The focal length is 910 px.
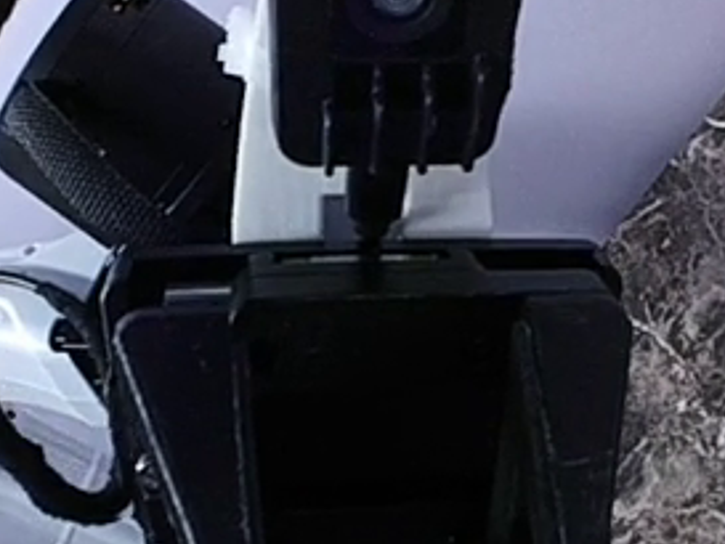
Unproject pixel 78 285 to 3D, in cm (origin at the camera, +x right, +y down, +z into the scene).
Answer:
(-9.9, 0.3, 30.7)

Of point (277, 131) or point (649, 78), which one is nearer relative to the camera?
point (277, 131)

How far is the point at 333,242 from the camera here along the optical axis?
177 millimetres

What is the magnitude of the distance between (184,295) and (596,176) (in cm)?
53.9

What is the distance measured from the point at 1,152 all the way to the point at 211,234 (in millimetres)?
70

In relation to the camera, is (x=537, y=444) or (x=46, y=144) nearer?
(x=537, y=444)

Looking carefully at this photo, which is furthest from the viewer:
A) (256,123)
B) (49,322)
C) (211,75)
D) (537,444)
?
(49,322)

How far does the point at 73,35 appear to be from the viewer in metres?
0.214

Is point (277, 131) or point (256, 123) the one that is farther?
point (256, 123)

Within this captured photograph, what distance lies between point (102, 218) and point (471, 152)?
0.453 feet

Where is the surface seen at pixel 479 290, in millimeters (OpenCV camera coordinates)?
(20, 3, 159)

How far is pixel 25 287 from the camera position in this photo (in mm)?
315

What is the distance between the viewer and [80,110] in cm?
22.0

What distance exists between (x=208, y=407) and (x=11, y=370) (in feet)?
0.688

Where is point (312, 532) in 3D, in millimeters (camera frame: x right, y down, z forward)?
(-10, 50, 172)

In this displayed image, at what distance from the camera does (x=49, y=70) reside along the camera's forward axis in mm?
216

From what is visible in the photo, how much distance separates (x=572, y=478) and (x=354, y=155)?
0.060 metres

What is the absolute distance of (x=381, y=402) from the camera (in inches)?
6.54

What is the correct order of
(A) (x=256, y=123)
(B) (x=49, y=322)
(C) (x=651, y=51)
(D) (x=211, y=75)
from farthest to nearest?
(C) (x=651, y=51) > (B) (x=49, y=322) > (D) (x=211, y=75) > (A) (x=256, y=123)

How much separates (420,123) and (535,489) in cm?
5.8

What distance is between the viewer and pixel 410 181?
0.570 ft

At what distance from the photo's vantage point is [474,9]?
0.412 feet

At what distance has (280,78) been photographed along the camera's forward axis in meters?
0.131
